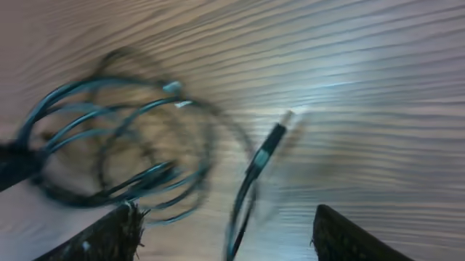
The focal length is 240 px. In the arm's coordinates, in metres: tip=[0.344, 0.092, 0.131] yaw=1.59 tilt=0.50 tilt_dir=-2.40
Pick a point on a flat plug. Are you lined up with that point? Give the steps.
Flat plug: at (270, 142)
Where the gripper would land: (280, 158)
Offset right in the image ~ -0.010 m
Offset up in the image ~ 0.014 m
Image right, in the arm's axes = (cos(yaw), sin(yaw)) = (cos(1.59), sin(1.59)) = (-0.019, 1.000)
Image up, in the arm's axes = (-sin(yaw), cos(yaw)) = (-1.000, -0.019)
Move = offset right * image right + offset up * image up = -0.010 * (-0.019, 1.000) + 0.014 * (-1.000, -0.019) = (-0.014, -0.010) m
Goal = tip + move = (0.344, 0.092) + (-0.014, -0.010) = (0.330, 0.082) m
Distance to move = sqrt((-0.014)**2 + (-0.010)**2) = 0.017 m
Lined up (within 0.02 m)? 0.017 < 0.02, so yes
